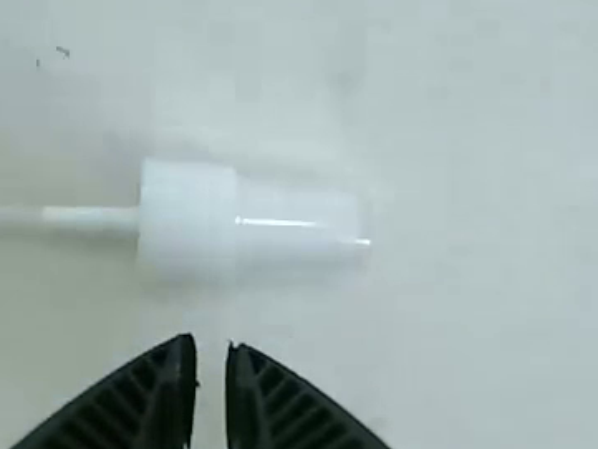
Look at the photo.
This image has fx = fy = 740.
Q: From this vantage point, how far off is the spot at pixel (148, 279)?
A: approximately 16.3 cm
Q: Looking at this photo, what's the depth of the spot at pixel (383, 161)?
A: approximately 16.1 cm
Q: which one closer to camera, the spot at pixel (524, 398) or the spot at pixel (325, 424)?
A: the spot at pixel (325, 424)
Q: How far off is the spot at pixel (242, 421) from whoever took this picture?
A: approximately 12.2 cm
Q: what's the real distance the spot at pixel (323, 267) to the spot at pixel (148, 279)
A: approximately 3.9 cm
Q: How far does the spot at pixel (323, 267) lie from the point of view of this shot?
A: approximately 16.6 cm
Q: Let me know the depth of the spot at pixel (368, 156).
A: approximately 16.0 cm
